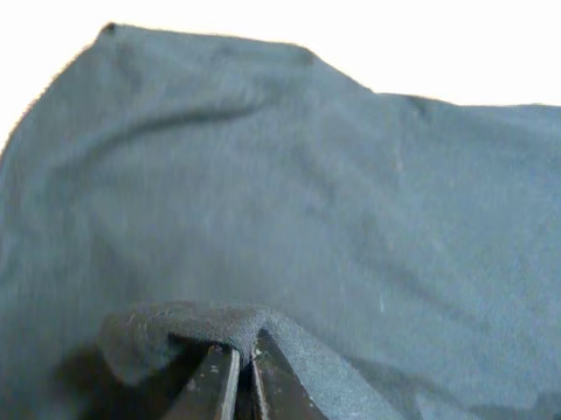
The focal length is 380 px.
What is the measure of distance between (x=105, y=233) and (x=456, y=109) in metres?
0.234

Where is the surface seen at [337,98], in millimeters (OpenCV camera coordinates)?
(34, -67, 233)

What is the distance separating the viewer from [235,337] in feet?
0.285

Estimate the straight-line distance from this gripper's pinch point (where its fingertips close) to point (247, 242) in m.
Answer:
0.095

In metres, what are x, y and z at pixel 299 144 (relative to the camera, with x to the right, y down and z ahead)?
(0.010, -0.037, 0.214)

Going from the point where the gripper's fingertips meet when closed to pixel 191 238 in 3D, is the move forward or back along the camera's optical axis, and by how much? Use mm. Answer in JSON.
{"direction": "forward", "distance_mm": 84}

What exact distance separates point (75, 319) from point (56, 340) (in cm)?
1.0

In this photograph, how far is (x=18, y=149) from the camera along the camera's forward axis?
164mm

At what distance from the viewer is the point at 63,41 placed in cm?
19.8

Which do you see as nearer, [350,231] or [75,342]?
[75,342]

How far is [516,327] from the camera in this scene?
8.92 inches

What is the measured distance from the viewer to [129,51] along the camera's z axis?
0.196m

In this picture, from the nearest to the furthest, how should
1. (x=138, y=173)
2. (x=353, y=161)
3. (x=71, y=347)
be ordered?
1. (x=71, y=347)
2. (x=138, y=173)
3. (x=353, y=161)

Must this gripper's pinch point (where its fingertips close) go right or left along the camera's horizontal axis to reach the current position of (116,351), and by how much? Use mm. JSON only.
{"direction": "left", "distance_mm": 57}

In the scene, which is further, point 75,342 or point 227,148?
point 227,148

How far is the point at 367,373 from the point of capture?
18.6 centimetres

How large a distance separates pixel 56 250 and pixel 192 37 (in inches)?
5.40

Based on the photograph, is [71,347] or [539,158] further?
[539,158]

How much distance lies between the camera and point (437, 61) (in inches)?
12.09

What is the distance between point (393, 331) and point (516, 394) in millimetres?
80

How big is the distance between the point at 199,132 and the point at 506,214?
206 mm

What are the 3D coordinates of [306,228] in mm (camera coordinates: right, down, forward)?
(13, 9, 202)

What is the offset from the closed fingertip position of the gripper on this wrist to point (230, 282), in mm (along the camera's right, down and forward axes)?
(-14, 1, 84)

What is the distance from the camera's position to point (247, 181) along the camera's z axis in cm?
19.7

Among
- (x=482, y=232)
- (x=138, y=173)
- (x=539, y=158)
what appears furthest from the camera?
(x=539, y=158)

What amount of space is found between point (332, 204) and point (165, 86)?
0.109 metres

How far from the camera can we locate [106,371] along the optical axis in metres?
0.150
